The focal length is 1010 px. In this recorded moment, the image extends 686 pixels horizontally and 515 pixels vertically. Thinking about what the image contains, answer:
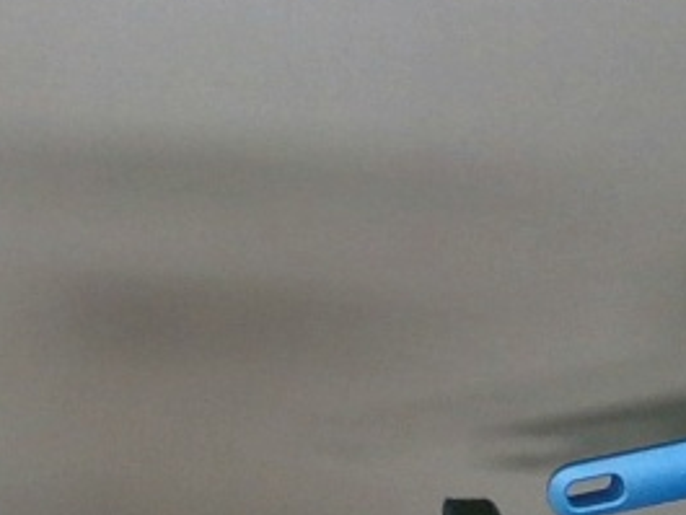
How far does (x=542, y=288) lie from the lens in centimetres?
59.5

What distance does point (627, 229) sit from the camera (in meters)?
0.589

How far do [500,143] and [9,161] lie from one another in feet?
0.903

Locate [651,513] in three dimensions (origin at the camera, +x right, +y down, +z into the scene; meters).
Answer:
(0.179, 0.149, 0.641)

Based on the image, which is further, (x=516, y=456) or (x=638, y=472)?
(x=516, y=456)

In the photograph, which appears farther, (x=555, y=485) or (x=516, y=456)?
(x=516, y=456)

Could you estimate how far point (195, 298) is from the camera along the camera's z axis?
0.579 m

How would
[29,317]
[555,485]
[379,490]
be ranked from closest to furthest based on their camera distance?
[555,485] → [29,317] → [379,490]

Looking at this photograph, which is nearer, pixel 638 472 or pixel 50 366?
pixel 638 472

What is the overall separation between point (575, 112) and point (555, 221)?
0.062 meters

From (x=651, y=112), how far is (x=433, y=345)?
0.178m

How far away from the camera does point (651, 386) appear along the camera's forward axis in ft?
2.026

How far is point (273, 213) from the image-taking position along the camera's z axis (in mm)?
568

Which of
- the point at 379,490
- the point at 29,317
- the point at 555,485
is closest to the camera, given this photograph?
the point at 555,485

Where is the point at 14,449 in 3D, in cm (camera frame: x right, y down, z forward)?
(-19.7, 11.4, 59.7)

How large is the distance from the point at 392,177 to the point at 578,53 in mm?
121

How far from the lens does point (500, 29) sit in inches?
21.65

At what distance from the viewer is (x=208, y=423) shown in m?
0.602

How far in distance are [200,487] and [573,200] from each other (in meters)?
0.275

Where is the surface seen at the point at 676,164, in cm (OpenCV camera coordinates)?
(18.3, -5.4, 58.1)

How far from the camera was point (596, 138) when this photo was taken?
57.2cm

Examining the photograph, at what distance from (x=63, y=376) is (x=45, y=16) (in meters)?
0.210

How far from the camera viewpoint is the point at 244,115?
0.551 m
